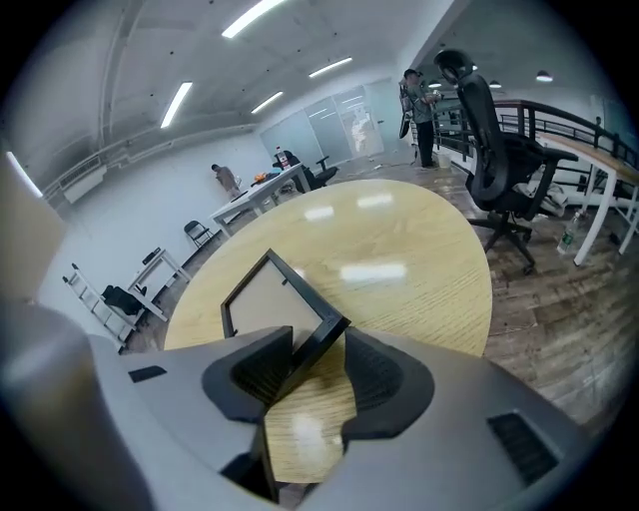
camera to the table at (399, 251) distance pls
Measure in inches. 7.0 in
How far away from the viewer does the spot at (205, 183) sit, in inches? 141.4 in
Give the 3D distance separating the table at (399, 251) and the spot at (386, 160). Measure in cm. 434.0 cm
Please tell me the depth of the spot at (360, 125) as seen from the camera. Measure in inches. 155.9 in
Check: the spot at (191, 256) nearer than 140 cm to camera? No
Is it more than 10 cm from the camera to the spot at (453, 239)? Yes
